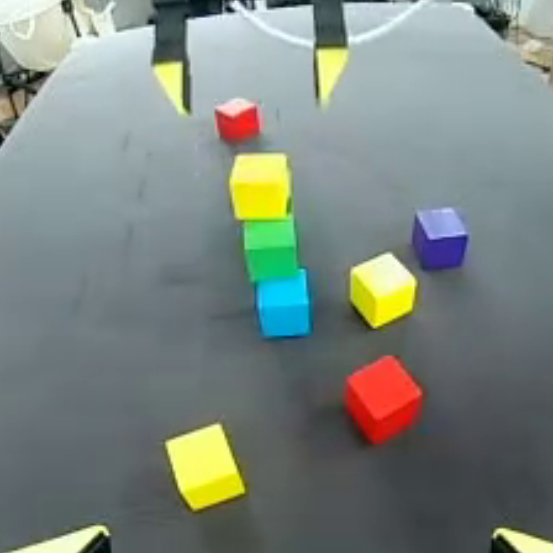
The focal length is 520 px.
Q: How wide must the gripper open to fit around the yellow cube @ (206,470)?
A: Around 3.0 cm across.
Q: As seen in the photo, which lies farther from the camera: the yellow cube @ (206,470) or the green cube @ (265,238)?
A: It would be the green cube.
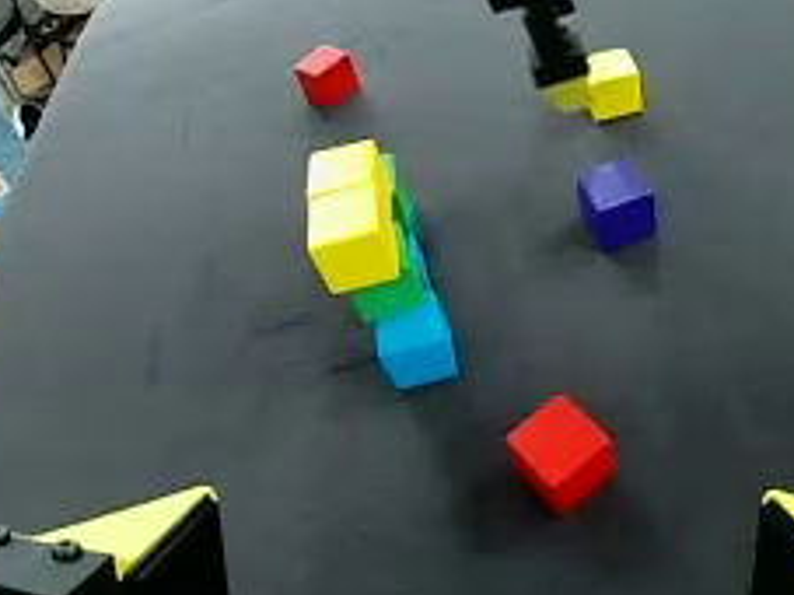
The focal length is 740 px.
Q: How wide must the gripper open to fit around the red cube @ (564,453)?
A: Around 3.4 cm across.
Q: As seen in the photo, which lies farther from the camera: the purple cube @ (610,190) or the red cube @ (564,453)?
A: It would be the purple cube.
